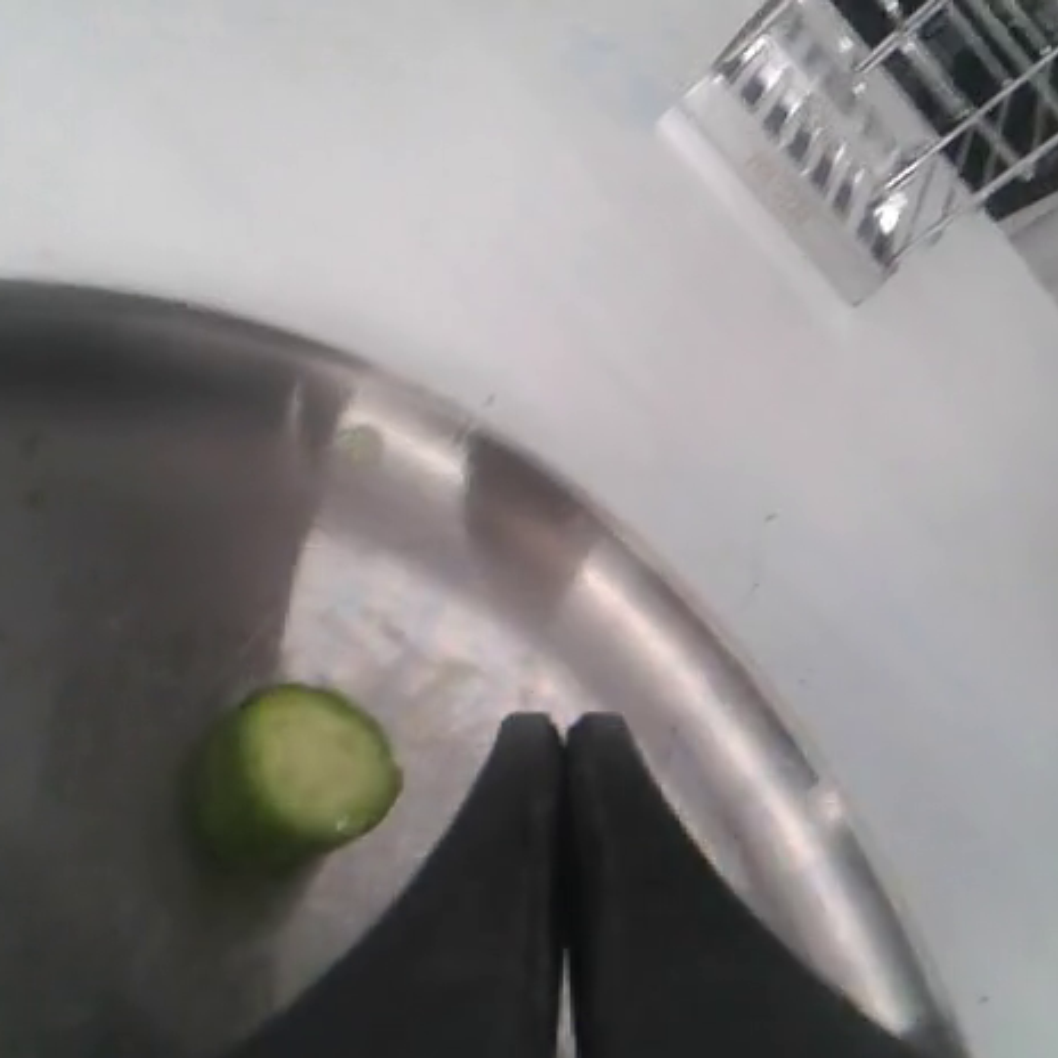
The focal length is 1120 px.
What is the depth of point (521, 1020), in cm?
6.6
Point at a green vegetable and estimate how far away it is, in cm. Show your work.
Position in the image: (295, 776)
Endpoints: (194, 821), (380, 728)
Size in pixels = √((380 − 194)² + (821 − 728)²) = 208 px
Real size ≈ 2.8 cm
Depth = focal length × real size / size in pixels = 1120 × 2.8 / 208 = 15.1 cm
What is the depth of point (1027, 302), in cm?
59.7
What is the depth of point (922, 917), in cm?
24.7
